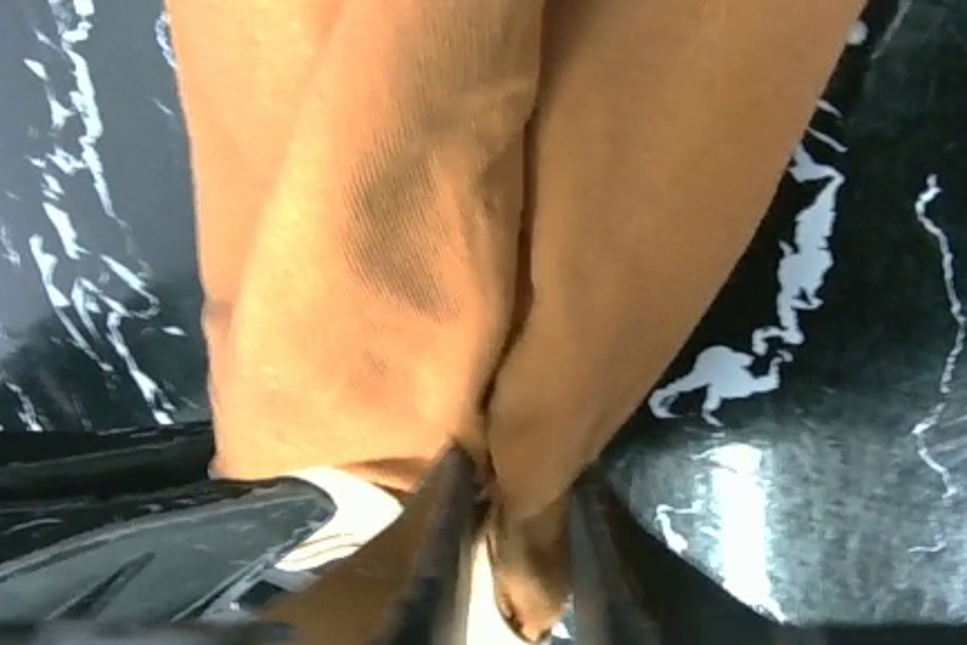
end effector approach distance the brown cloth seen at (505,63):
0.8 centimetres.
